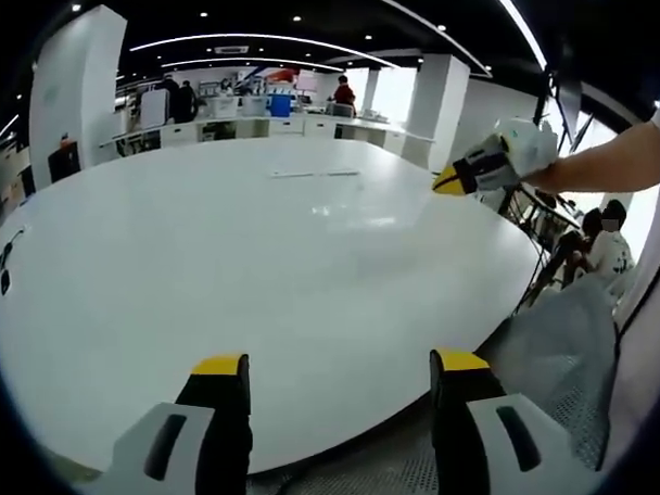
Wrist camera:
Q1. If you measured straight from the point at x=178, y=132 to the point at x=397, y=139 with a ruler, what would you get? Answer in millimetres. Don't use digits.
A1. two thousand eight hundred twenty-five millimetres

Q2. What's the as-the-crow-flies distance from the point at x=176, y=217 to the point at x=295, y=126? Answer in millimetres. Don't use digits.
A2. two thousand three hundred twenty-one millimetres

Q3. How much more remote from the camera is the point at x=392, y=164 than the point at x=176, y=217? Answer in millimetres. Don't use digits.
A3. five hundred thirty millimetres

Q4. Roughly how much farther back than the point at x=370, y=148 is the point at x=178, y=132? Answer in millimetres. Don't use digits.
A4. five hundred fifty-eight millimetres

Q5. Is it the point at x=172, y=393 or the point at x=397, y=139 that's farther from the camera?
A5. the point at x=397, y=139

Q6. What's the camera's distance to the point at x=295, y=126? Answer in millimetres. Don't use digits.
A6. two thousand two hundred ninety-nine millimetres

